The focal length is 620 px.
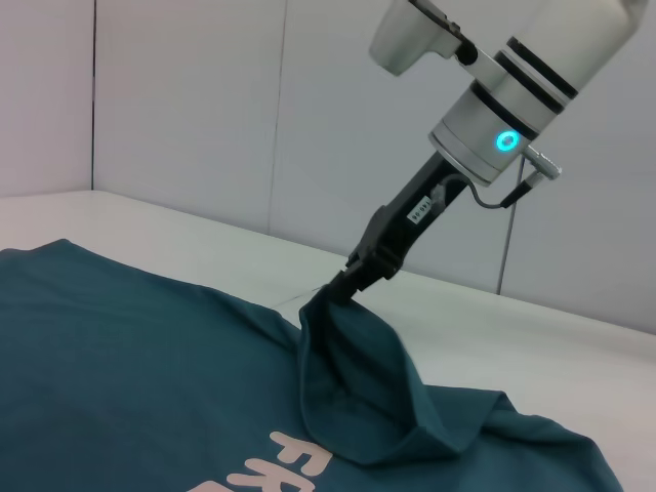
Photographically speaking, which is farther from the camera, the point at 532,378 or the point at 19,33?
the point at 19,33

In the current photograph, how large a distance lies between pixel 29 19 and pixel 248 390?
0.818m

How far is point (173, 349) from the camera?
0.554 m

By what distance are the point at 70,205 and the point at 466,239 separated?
2.128 feet

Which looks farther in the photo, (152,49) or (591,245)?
(152,49)

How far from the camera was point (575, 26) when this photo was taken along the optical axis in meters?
0.431

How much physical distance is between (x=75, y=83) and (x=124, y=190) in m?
0.203

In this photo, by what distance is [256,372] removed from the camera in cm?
52.6

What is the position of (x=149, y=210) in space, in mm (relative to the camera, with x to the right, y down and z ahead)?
(-299, -68, 1087)

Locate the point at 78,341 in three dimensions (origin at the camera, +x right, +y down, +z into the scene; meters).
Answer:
(-0.210, 0.080, 0.545)

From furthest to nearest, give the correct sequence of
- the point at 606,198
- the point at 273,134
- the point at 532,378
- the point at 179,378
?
1. the point at 273,134
2. the point at 606,198
3. the point at 532,378
4. the point at 179,378

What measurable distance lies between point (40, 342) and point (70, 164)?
27.08 inches

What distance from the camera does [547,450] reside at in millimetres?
456

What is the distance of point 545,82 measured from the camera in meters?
0.445

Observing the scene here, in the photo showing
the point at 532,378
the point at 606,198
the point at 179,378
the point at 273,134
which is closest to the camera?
the point at 179,378

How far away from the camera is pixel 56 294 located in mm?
645

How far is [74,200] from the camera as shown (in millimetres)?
1085

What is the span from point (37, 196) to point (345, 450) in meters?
0.860

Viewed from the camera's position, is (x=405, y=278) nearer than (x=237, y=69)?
Yes

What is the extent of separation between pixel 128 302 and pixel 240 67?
0.510 metres

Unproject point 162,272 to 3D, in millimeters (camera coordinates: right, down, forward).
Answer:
(-195, 27, 769)

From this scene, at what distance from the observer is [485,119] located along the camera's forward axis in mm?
468

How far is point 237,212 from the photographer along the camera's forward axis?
106.1 centimetres
